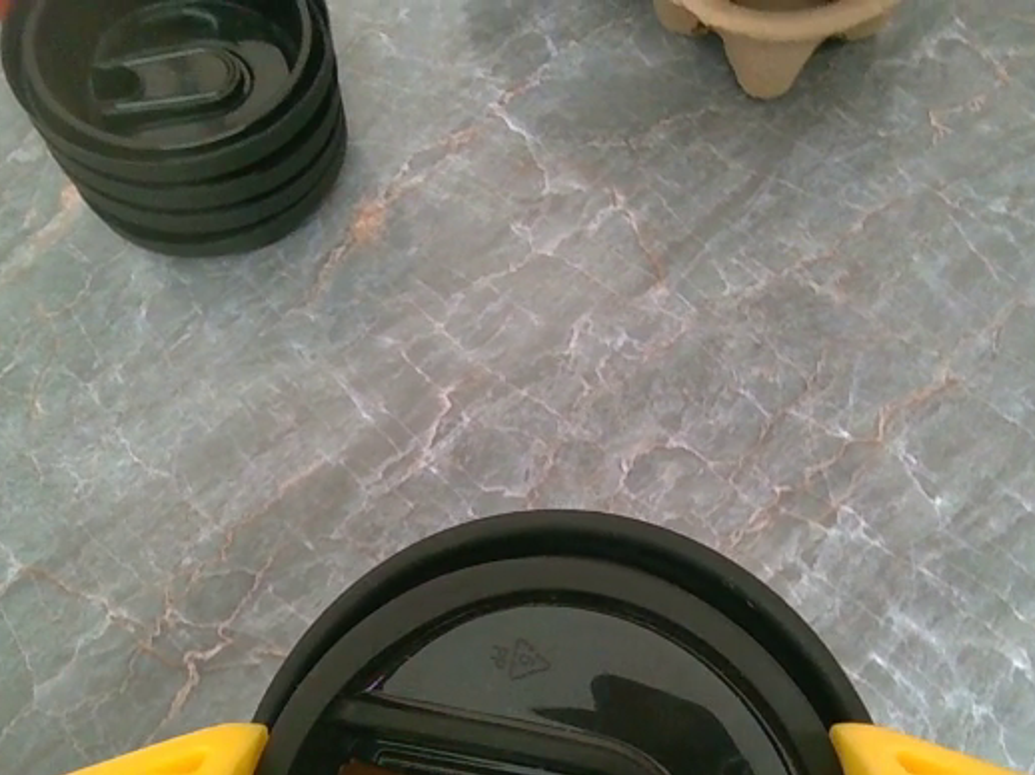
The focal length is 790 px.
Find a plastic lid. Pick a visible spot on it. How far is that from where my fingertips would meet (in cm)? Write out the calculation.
Where the fingertips would meet: pixel (545, 771), depth ≈ 9.4 cm
Plastic lid: pixel (552, 728), depth ≈ 9.1 cm
Ahead = object depth - fingertip depth = 9.1 - 9.4 = -0.3 cm
Right of the fingertips ≈ 0.1 cm
Down from the fingertips ≈ -0.6 cm
Distance = √(ahead² + right² + down²) = √((-0.3)² + 0.1² + (-0.6)²) = 0.7 cm
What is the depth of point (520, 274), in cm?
23.7
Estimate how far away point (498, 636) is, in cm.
9.5
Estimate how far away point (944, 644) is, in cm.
19.3
